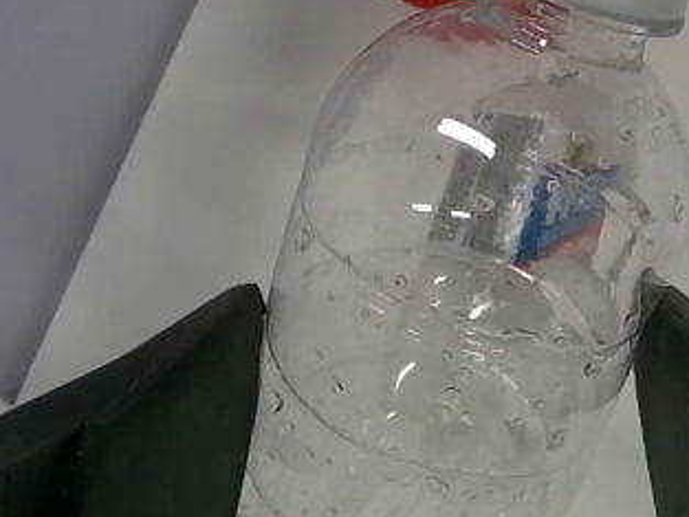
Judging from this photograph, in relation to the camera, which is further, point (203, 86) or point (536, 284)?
point (203, 86)

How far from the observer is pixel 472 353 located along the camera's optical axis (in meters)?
0.151

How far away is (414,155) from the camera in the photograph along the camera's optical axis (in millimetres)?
139

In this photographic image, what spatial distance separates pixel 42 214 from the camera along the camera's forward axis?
76.3cm

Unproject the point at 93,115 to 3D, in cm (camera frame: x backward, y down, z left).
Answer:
(-76.5, -12.2, 20.9)

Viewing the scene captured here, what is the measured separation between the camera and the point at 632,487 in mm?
335

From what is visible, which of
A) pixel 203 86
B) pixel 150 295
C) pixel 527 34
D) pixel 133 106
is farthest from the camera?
pixel 133 106

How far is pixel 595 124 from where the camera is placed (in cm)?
13.4

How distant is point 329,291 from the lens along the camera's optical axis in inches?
5.88

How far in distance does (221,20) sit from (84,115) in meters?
0.143

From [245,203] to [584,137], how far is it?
481 mm

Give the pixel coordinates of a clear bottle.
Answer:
(496, 229)

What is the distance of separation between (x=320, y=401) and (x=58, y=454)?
0.255ft

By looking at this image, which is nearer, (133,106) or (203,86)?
(203,86)

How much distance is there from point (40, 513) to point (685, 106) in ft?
1.148

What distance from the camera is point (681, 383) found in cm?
11.0

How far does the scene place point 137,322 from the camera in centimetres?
65.5

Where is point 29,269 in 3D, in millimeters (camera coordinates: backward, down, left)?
(-767, 7, 257)
